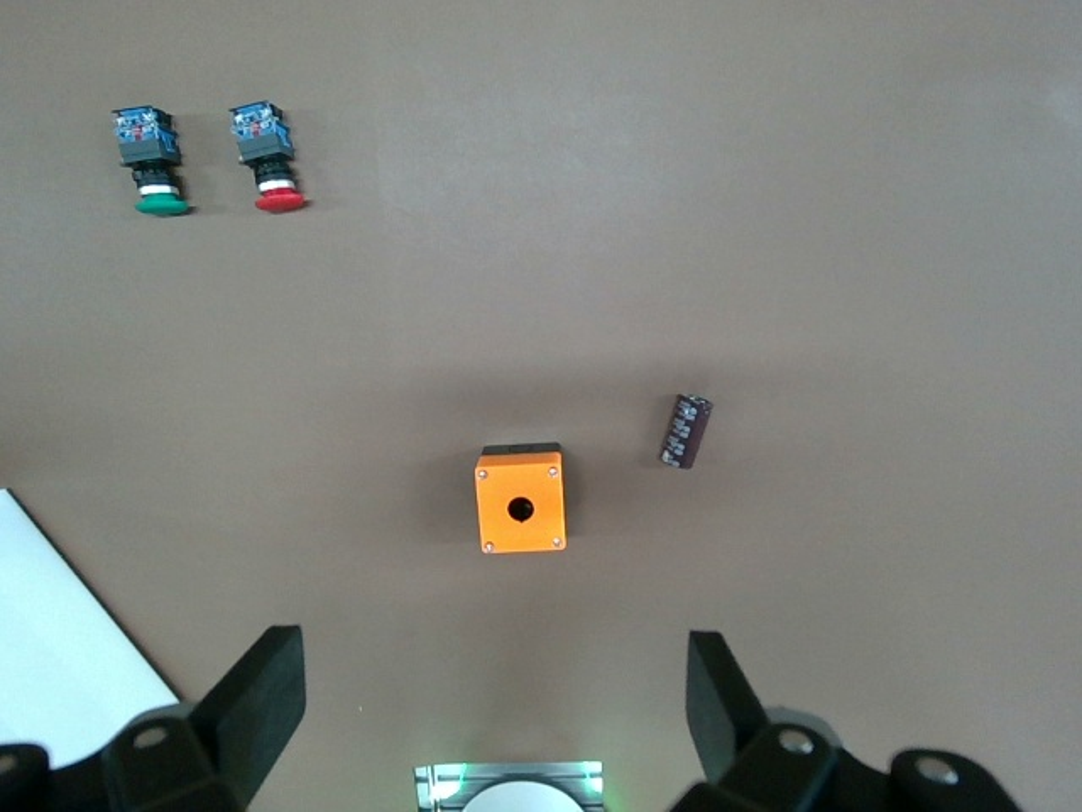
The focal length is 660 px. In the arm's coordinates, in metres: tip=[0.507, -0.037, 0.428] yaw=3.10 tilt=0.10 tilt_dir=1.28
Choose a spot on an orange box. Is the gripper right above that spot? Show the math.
Orange box: pixel (516, 477)
Spot straight below the gripper: (539, 375)
Offset right in the picture ≈ -0.019 m
Offset up in the picture ≈ -0.077 m
Picture right, in the arm's axes = (cos(yaw), sin(yaw)) = (cos(3.10), sin(3.10)) = (-0.999, 0.042)
Picture up, in the arm's axes = (-sin(yaw), cos(yaw)) = (-0.042, -0.999)
Move = offset right * picture right + offset up * picture up = -0.019 * (-0.999, 0.042) + (-0.077) * (-0.042, -0.999) = (0.022, 0.076) m
Goal = tip + move = (0.507, -0.037) + (0.022, 0.076) = (0.529, 0.039) m
Length of the move = sqrt(0.022^2 + 0.076^2) = 0.079 m
Lined up (within 0.02 m)? 0.079 >= 0.02, so no
